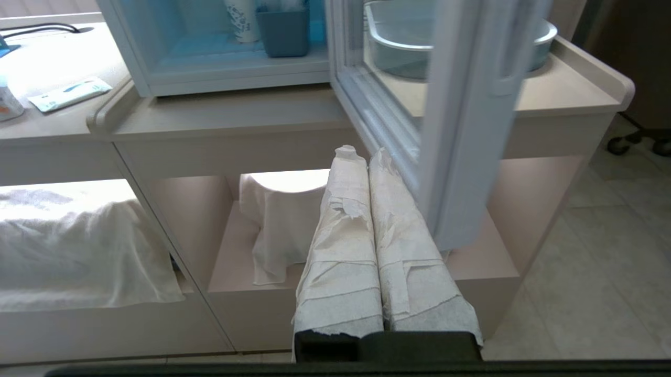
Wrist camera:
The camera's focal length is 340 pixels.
Checking: how far is point [608, 198] from my camera right now? Measure in cm. No need to be exact.
Answer: 159 cm
camera to point [143, 256] distance pls
Measure in cm. No need to be exact.
Answer: 86 cm
In terms of distance to the camera, which is greater: point [117, 351] or point [153, 290]?
Answer: Point [117, 351]
Point [239, 20] closer than point [641, 348]? Answer yes or no.
Answer: Yes
Point [608, 198] is how far from point [153, 290]? Measure in cm. No need to be exact.
Answer: 192 cm
What's the depth of point [578, 117] in this frame? Measure in cm. No need to be exact.
Answer: 55 cm
